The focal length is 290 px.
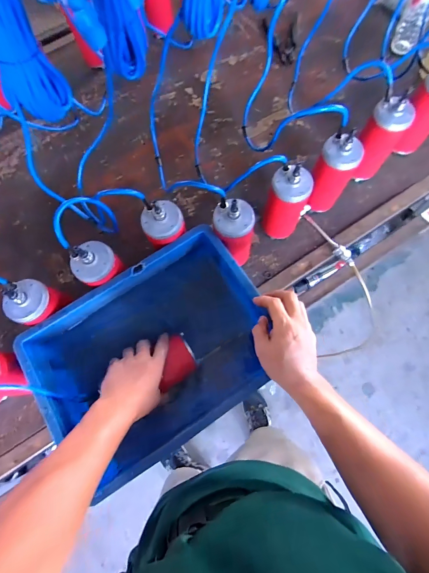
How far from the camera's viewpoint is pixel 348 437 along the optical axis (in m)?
0.372

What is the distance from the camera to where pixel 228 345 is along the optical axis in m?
0.574

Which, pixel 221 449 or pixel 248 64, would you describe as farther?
pixel 221 449

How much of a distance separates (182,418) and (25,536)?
298mm

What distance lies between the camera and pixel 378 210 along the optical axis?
0.694 metres

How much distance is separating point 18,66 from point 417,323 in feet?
5.141

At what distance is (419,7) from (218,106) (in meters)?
0.525

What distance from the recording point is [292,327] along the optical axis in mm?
426

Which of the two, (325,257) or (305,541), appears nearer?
(305,541)

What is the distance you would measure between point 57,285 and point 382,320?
1367 millimetres

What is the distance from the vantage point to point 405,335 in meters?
1.331

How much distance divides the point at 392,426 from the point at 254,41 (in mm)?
1499

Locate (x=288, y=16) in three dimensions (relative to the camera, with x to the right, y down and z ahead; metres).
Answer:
(0.219, -0.796, 0.863)

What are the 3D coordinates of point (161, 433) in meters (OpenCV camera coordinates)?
(-0.096, 0.267, 0.534)

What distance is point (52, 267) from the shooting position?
2.279 feet

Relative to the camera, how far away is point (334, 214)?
0.706 meters

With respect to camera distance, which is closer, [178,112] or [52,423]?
[52,423]

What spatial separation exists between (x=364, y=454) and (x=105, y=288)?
0.463 meters

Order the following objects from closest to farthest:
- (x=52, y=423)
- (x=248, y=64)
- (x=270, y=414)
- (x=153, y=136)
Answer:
1. (x=52, y=423)
2. (x=153, y=136)
3. (x=248, y=64)
4. (x=270, y=414)

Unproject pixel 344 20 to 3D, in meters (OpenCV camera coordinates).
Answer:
(0.366, -0.747, 0.822)

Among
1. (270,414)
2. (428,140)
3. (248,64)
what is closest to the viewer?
(428,140)

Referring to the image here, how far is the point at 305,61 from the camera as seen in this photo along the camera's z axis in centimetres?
86.5

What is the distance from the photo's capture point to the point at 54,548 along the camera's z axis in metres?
0.289
